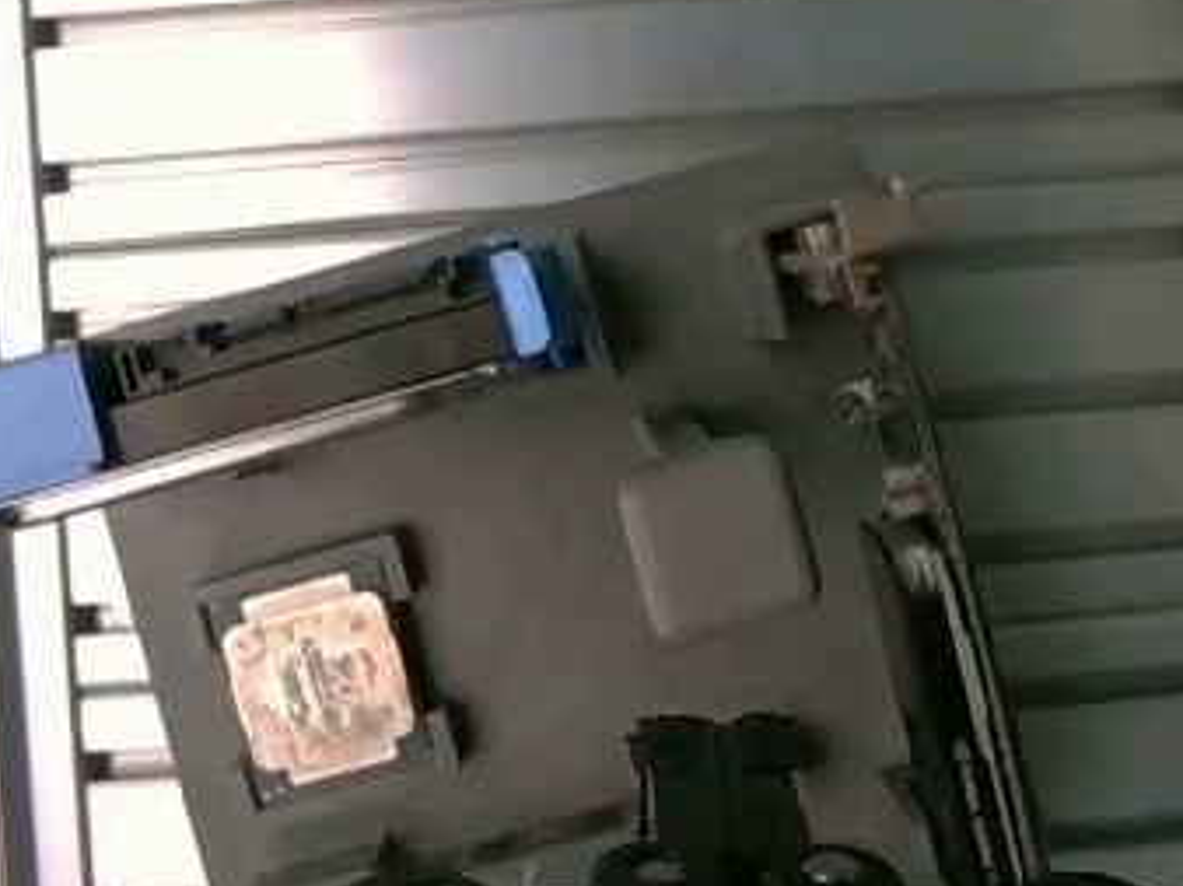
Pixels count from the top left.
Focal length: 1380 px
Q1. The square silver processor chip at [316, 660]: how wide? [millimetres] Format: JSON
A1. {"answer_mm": 44}

